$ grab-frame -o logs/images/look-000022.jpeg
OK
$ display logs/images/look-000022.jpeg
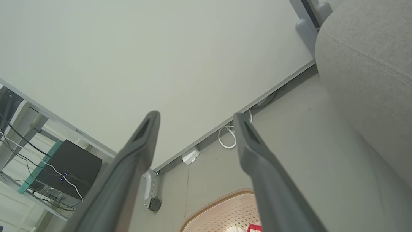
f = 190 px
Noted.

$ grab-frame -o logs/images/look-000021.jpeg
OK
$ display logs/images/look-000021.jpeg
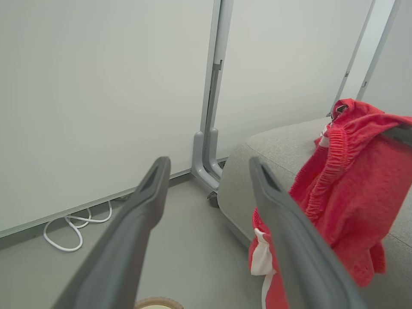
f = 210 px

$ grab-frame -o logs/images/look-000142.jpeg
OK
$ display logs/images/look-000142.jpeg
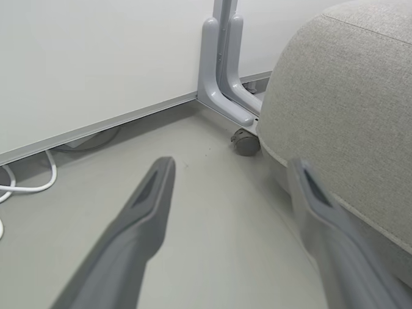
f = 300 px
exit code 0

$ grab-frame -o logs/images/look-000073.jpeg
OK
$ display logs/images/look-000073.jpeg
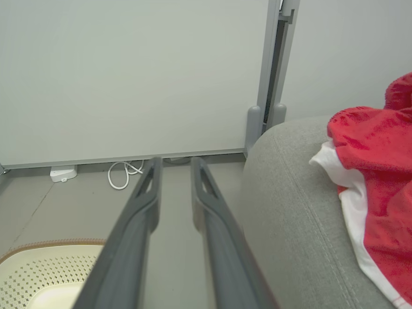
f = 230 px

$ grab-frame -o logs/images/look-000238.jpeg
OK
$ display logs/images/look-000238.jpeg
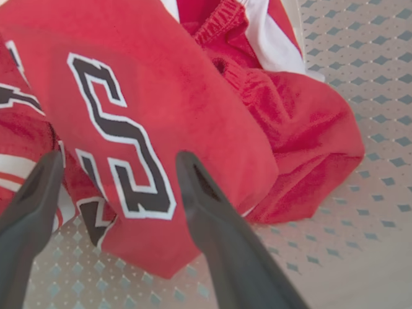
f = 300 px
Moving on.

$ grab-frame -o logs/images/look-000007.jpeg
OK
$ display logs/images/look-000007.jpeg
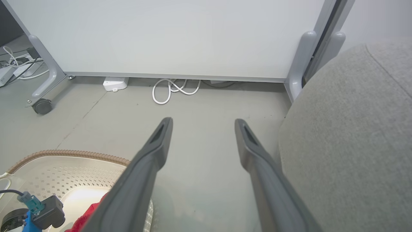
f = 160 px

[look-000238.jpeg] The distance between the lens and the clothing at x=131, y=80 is 12 cm.
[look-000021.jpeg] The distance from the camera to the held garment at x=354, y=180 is 18 cm.
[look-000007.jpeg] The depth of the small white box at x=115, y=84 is 67 cm.
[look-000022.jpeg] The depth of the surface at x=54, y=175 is 153 cm.
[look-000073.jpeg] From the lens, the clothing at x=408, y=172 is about 24 cm away.
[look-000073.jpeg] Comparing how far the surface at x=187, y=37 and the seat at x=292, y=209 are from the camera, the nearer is the seat at x=292, y=209.
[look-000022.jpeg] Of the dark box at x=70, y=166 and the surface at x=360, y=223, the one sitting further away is the dark box at x=70, y=166.
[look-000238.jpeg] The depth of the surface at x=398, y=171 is 21 cm.
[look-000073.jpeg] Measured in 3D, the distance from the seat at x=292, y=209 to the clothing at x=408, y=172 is 13 cm.
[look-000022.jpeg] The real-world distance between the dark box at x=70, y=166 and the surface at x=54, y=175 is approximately 22 cm.
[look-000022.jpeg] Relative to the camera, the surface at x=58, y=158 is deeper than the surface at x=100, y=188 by 160 cm.
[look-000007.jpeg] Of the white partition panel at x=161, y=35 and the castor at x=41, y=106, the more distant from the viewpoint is the castor.
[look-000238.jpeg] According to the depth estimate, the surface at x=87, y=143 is 11 cm from the camera.
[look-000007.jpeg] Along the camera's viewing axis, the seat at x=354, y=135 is 15 cm out.
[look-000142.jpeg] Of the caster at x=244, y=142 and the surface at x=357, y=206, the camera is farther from the caster at x=244, y=142.
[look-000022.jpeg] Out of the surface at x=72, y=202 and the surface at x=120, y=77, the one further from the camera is the surface at x=72, y=202.
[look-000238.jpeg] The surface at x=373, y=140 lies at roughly 22 cm from the camera.
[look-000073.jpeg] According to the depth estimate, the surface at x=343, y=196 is 27 cm from the camera.
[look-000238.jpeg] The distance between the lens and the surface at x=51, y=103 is 10 cm.
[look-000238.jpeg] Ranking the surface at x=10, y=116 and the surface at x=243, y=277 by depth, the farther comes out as the surface at x=10, y=116.
